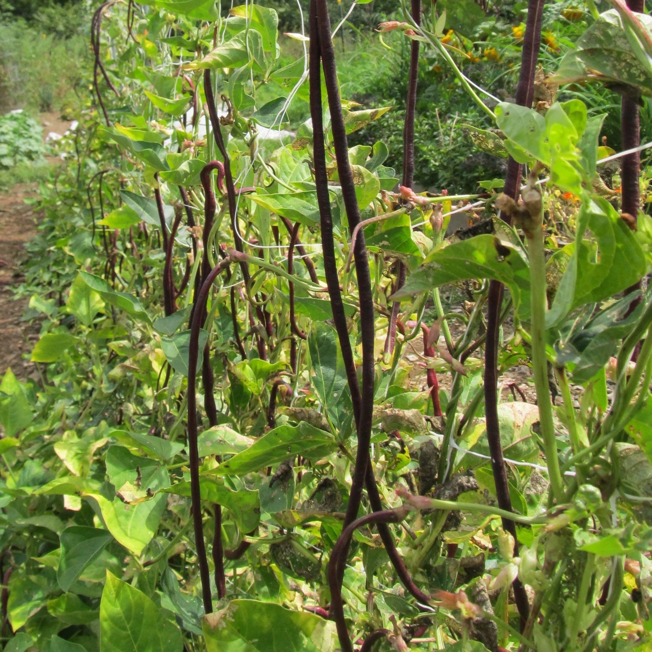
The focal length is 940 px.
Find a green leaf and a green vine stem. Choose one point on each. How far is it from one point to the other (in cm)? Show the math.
Green leaf: at (473, 267), depth ~ 86.7 cm
Green vine stem: at (538, 316), depth ~ 80.0 cm
Offset across the image ~ 6.4 cm
Depth offset = 86.7 - 80.0 = 6.7 cm
Distance = sqrt(offset across the image**2 + depth offset**2) = sqrt(6.4**2 + 6.7**2) = 9.3 cm
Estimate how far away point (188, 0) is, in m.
1.148
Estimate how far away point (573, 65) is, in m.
0.884
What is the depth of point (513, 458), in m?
1.188
